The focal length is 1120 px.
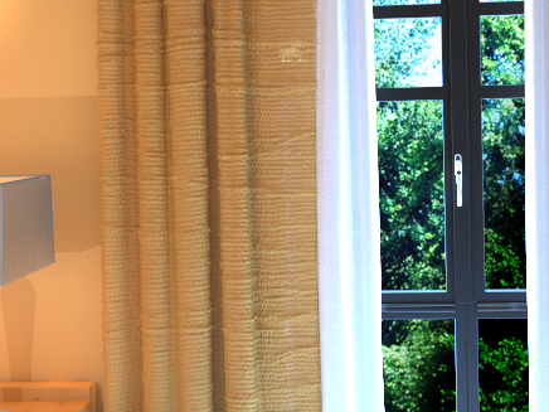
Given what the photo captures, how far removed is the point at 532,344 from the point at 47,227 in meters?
1.65

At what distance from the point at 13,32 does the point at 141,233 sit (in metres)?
0.88

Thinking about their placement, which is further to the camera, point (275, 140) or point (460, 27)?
point (460, 27)

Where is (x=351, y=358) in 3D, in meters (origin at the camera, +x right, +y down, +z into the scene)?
(0.26, 0.51, 3.77)

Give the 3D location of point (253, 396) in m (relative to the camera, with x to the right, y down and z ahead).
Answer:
(-0.07, 0.63, 3.73)

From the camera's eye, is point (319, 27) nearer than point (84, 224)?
Yes

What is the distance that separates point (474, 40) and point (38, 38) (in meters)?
1.55

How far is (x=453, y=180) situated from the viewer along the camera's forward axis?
4.02 meters

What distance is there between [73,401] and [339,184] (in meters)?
1.20

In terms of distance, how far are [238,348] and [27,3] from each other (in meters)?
1.41

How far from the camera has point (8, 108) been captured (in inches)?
156

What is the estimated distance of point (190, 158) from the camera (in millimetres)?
3664

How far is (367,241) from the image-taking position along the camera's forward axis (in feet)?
12.3

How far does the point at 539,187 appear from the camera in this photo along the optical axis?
367 centimetres

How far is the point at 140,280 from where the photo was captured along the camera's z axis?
3.77 meters

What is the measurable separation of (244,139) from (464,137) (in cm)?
85

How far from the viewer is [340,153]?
12.1 feet

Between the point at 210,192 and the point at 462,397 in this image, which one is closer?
the point at 210,192

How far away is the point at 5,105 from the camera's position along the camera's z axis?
13.0ft

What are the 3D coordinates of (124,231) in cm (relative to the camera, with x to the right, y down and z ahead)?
(-50, 8, 377)

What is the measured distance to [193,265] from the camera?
3.69 m
